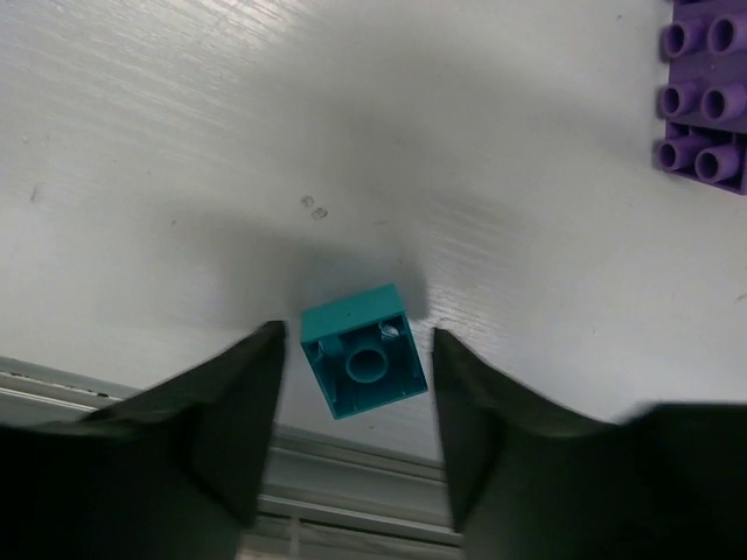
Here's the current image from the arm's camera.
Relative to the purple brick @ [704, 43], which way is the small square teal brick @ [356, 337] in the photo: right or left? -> Left.
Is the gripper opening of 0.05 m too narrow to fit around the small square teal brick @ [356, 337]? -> No.
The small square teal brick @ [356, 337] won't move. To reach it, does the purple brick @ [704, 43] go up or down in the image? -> Down.
